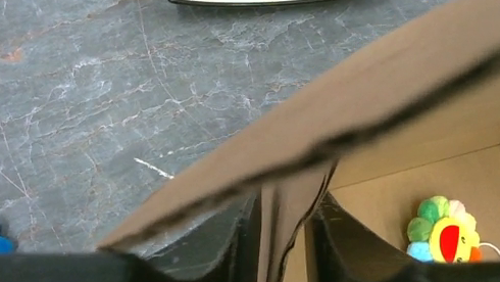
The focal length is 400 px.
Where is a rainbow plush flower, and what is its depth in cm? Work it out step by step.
Position in the image: (443, 235)
Edges: (407, 229), (476, 229)
Apparent size = 476 - 407 = 69 px
Real size ~ 5.3 cm
Depth = focal length * real size / apparent size = 400 * 5.3 / 69 = 30.7 cm
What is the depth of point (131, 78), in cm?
33.1
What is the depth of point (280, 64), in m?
0.361
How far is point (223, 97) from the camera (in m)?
0.338
